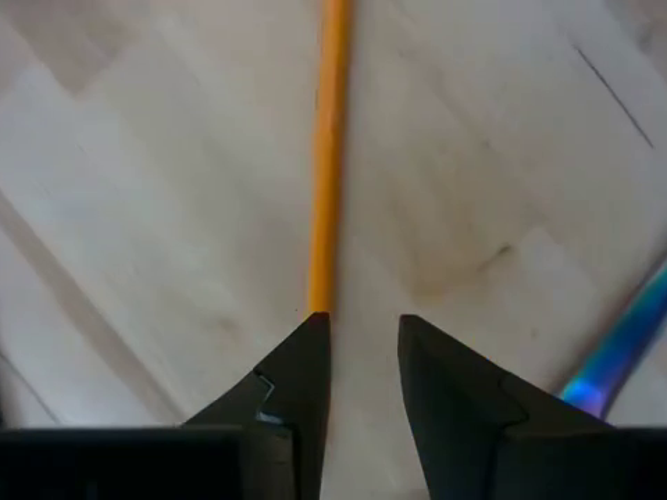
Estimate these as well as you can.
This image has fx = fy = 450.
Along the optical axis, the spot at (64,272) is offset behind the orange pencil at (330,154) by 21 mm.
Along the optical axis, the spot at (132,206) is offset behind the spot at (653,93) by 25 mm.
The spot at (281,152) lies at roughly 141 mm from the camera.
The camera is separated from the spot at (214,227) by 147 mm.
